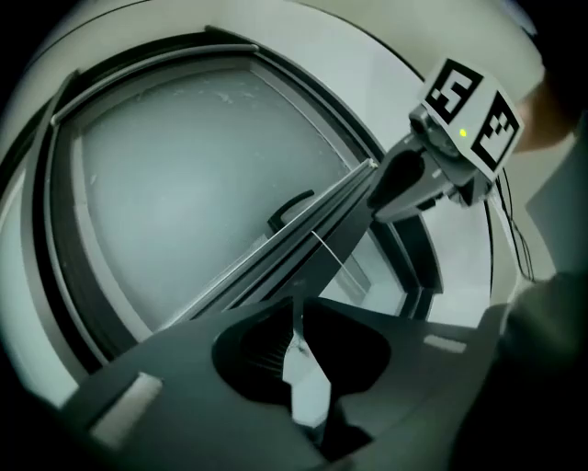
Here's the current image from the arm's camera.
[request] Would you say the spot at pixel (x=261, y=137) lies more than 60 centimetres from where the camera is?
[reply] No.
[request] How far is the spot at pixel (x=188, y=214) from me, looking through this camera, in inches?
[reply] Around 10 inches.
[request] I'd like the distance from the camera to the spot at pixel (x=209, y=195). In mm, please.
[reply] Around 278 millimetres.
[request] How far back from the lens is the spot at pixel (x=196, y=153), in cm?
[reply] Around 28 centimetres.
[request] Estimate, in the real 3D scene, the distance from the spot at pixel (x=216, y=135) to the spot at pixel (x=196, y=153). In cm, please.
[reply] Around 8 centimetres.
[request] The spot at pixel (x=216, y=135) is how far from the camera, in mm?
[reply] Around 306 millimetres.
